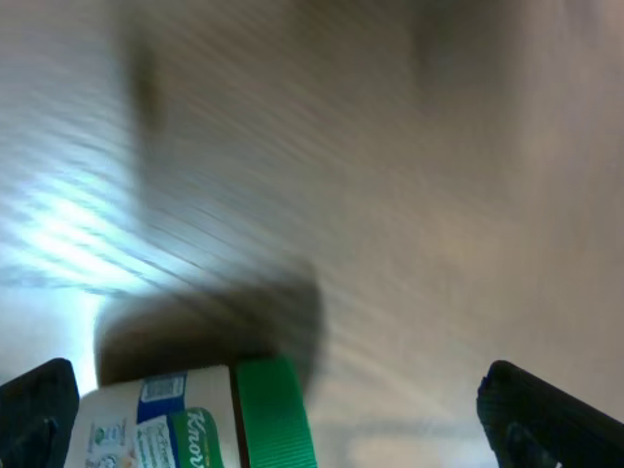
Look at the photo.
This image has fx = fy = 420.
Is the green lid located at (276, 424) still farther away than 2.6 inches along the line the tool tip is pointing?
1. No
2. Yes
1
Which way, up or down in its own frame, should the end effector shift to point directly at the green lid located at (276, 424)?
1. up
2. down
2
